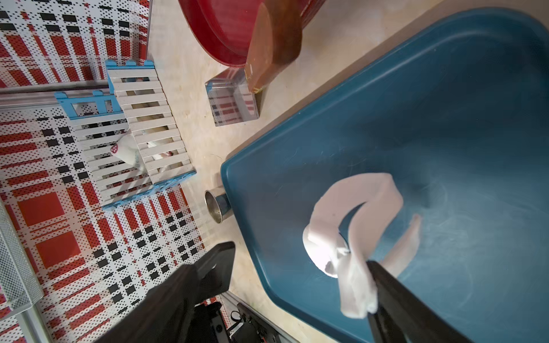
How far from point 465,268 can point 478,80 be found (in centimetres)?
11.5

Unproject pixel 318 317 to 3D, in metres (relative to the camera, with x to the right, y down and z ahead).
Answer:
(0.062, 0.202, 0.280)

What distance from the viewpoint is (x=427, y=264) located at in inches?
5.88

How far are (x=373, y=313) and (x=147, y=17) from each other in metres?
0.708

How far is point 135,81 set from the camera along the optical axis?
488mm

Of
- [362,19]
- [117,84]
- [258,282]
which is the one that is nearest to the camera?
[362,19]

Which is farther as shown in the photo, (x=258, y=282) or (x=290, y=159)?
(x=258, y=282)

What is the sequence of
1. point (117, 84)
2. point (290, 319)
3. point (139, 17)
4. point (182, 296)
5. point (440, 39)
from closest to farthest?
point (182, 296) < point (440, 39) < point (290, 319) < point (117, 84) < point (139, 17)

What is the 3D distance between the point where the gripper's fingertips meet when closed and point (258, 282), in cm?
37.5

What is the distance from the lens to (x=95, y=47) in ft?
1.707

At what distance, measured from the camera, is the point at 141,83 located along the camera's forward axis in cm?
48.7

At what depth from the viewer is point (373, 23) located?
136 mm

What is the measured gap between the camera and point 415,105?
128mm

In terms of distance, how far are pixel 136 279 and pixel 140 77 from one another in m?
0.588

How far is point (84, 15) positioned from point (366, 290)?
0.709 meters

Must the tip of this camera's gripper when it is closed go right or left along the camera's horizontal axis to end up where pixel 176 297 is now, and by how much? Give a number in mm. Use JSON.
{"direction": "left", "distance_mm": 44}

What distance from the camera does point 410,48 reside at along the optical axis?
0.120 meters

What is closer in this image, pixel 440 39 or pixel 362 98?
pixel 440 39

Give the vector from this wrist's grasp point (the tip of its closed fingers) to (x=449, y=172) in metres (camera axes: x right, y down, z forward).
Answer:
(0.112, -0.048, 0.029)

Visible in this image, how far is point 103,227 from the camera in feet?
1.979

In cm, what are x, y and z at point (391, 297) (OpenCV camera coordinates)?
(4.7, 4.9, 7.8)

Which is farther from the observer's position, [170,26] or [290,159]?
[170,26]

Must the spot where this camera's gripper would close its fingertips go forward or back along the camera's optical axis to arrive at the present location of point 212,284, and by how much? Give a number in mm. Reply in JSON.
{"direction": "forward", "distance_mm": 78}

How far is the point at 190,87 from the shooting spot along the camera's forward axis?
390 millimetres

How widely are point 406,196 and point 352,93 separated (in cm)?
8.6

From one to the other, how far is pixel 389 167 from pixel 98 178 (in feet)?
2.604

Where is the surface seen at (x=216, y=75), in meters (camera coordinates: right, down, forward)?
(-0.094, -0.138, 0.304)
